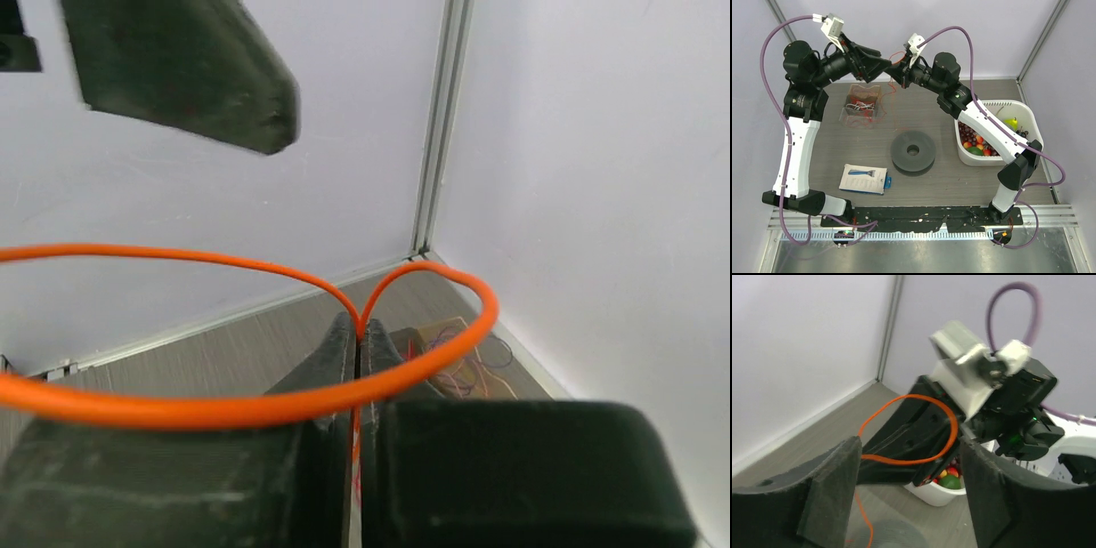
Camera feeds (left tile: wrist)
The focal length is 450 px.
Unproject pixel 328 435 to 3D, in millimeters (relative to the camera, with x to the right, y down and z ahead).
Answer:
(-4, 16, 44)

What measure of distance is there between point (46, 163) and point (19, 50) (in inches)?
19.78

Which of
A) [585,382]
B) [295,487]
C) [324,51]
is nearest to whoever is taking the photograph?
[295,487]

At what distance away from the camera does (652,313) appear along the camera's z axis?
1.668ft

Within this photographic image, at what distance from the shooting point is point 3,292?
0.600 metres

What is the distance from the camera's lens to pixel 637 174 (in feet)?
1.567

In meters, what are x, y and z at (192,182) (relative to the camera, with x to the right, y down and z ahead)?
(-0.243, -0.128, 0.624)

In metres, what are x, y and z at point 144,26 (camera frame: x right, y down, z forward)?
(-0.047, -0.052, 0.093)

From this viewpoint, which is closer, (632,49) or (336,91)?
(632,49)

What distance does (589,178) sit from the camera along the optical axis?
1.741 feet

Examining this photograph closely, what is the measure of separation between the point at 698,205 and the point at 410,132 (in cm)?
43.0

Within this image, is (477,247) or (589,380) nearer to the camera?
(589,380)

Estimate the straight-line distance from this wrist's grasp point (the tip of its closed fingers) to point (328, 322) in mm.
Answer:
591

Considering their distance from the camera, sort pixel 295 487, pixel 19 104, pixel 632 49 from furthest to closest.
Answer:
pixel 19 104 → pixel 632 49 → pixel 295 487

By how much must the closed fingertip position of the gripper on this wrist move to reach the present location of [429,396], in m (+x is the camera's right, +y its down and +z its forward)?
(0.014, 0.003, -0.072)

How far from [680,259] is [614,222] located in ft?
0.270

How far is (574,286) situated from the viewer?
60.3cm

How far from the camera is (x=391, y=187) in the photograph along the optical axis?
796mm

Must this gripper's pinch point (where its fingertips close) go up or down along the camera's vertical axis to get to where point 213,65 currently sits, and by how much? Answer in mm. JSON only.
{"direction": "up", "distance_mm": 59}

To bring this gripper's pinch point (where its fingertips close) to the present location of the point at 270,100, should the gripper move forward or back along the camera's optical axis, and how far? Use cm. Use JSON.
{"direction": "back", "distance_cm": 6.4}

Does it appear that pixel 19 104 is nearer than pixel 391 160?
Yes

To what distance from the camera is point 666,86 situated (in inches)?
16.77

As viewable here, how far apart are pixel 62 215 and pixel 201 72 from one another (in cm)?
60.2

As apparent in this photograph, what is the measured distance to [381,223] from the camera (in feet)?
2.759

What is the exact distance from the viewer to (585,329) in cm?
60.6

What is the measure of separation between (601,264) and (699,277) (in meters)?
0.114

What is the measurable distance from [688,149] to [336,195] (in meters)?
0.487
